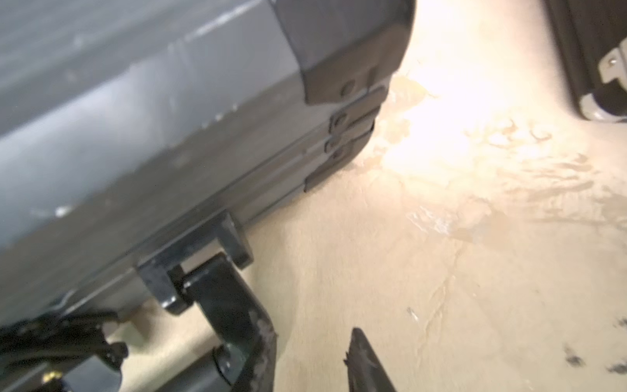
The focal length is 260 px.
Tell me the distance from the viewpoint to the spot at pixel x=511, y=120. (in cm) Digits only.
16.5
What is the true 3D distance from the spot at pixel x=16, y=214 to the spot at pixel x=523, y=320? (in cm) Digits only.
19.5
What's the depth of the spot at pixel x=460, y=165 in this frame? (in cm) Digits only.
15.7
